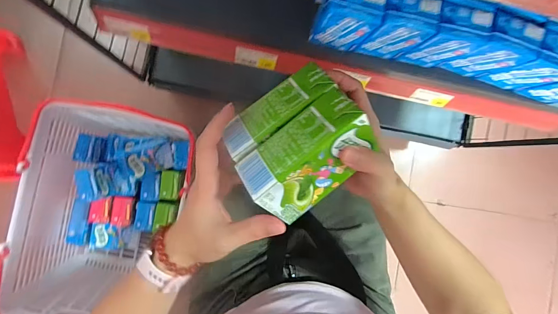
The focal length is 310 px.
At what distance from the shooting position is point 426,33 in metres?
0.360

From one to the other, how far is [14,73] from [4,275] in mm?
515

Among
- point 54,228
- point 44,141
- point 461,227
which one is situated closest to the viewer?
point 44,141

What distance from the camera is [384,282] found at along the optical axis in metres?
0.542

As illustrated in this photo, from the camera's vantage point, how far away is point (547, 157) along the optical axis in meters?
1.035

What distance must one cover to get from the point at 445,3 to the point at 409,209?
24.1 centimetres

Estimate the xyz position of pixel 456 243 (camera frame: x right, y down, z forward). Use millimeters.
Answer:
(194, 94, 341)

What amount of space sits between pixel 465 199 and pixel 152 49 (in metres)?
1.310

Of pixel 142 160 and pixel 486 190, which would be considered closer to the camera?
pixel 142 160

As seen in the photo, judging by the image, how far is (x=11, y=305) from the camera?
62.0 centimetres

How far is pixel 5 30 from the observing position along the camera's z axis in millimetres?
762

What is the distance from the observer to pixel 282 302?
0.391 metres

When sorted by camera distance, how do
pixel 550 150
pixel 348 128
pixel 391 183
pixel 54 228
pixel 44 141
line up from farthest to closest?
pixel 550 150 → pixel 54 228 → pixel 44 141 → pixel 391 183 → pixel 348 128

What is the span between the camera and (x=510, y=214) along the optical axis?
1.157 m

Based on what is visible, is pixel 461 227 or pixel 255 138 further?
pixel 461 227

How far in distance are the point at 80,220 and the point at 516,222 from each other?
140.3cm

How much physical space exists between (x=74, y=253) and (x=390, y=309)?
74.8cm

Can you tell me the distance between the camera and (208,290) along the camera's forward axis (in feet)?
1.583

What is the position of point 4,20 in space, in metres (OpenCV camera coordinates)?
(-0.666, -0.332, 0.753)

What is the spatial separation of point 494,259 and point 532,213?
269mm

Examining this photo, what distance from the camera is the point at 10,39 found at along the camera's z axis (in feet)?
2.534

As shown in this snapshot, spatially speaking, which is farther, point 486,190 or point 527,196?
point 486,190

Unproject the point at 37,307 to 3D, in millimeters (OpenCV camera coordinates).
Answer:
(-490, 303, 654)
